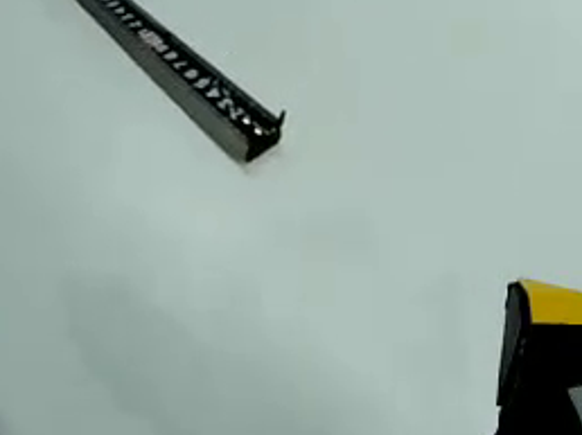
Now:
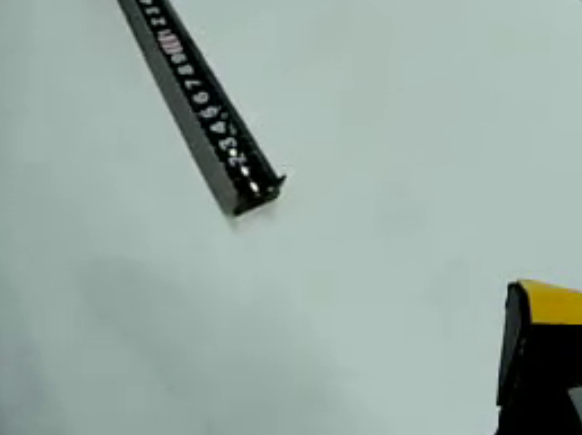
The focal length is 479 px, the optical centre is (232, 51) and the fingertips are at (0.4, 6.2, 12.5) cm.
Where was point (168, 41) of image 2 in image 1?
[148, 37]
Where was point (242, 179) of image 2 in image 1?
[246, 127]
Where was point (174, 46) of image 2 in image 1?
[155, 40]
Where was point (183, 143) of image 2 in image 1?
[181, 112]
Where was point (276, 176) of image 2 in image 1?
[275, 118]
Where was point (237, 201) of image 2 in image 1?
[247, 146]
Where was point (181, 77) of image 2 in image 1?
[169, 62]
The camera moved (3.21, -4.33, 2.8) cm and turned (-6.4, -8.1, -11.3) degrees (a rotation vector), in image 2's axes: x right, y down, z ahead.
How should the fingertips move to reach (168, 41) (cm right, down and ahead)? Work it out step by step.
Same point in image 1: (148, 37)
Lens distortion: small
Without the rotation = (148, 37) rotated by (6.4, 8.1, 11.3) degrees = (225, -26)
Parallax in y = -26 - 41 = -67 px
Pixels from centre = -26 - 51 = -77 px
Depth = (focal length * move down - pixels from centre * move ahead) / parallax = (479 * (-4.33) - (-77) * 2.8) / (-67) = (-2074.07 - (-215.6)) / (-67) = -1858.47 / (-67) = 27.7 cm
Right of the camera = (x - centre x) * depth / focal length = (168 - 232) * 27.7 / 479 = -3.7 cm
Down from the camera = (y - centre y) * depth / focal length = (41 - 51) * 27.7 / 479 = -0.6 cm
From the fingertips = (right, down, depth) - fingertips = (-3.7, -0.6, 27.7) - (0.4, 6.2, 12.5) = (-4.1, -6.8, 15.2) cm
Between the fingers? no
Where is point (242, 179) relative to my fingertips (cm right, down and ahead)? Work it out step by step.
Same point in image 1: (246, 127)
Lens distortion: small
Without the rotation = (246, 127) rotated by (6.4, 8.1, 11.3) degrees = (304, 82)
Parallax in y = 82 - 179 = -97 px
Pixels from centre = 82 - 51 = 31 px
Depth = (focal length * move down - pixels from centre * move ahead) / parallax = (479 * (-4.33) - 31 * 2.8) / (-97) = (-2074.07 - 86.8) / (-97) = -2160.87 / (-97) = 22.3 cm
Right of the camera = (x - centre x) * depth / focal length = (242 - 232) * 22.3 / 479 = 0.5 cm
Down from the camera = (y - centre y) * depth / focal length = (179 - 51) * 22.3 / 479 = 6.0 cm
From the fingertips = (right, down, depth) - fingertips = (0.5, 6.0, 22.3) - (0.4, 6.2, 12.5) = (0.1, -0.2, 9.8) cm
Between the fingers? no
